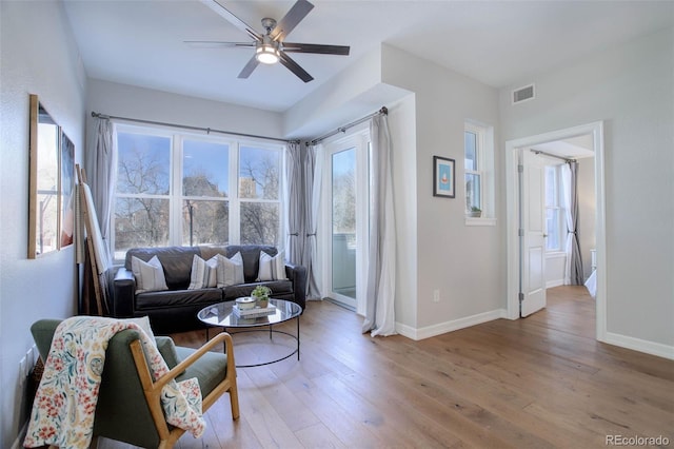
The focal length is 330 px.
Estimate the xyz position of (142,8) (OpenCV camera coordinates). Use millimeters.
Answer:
(-1567, -1737, 2633)

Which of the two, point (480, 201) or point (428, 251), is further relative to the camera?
point (480, 201)

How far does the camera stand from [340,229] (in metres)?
4.95

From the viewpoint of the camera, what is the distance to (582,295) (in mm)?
5434

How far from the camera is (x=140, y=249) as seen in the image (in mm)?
3990

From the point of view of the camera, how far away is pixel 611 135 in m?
3.22

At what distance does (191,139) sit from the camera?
4.58 metres

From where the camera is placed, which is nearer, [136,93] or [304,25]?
[304,25]

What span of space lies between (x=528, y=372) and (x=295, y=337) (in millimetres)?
2121

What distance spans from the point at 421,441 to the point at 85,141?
4.45 meters

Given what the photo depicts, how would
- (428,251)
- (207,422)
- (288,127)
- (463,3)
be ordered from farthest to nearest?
(288,127), (428,251), (463,3), (207,422)

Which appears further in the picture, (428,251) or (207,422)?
(428,251)

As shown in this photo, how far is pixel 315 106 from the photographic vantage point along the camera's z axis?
4262 millimetres

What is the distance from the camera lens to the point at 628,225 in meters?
3.12

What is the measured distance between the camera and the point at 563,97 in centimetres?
357

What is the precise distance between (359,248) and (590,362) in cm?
261

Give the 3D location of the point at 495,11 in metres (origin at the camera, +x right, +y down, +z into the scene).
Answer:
(1.30, -1.75, 2.67)

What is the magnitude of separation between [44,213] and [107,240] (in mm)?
2070

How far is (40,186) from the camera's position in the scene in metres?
1.88

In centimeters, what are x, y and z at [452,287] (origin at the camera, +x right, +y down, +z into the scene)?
(129, 70, 366)

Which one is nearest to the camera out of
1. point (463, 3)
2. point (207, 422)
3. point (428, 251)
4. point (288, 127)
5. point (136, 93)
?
point (207, 422)

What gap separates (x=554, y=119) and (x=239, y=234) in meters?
4.30

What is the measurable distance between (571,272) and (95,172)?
804cm
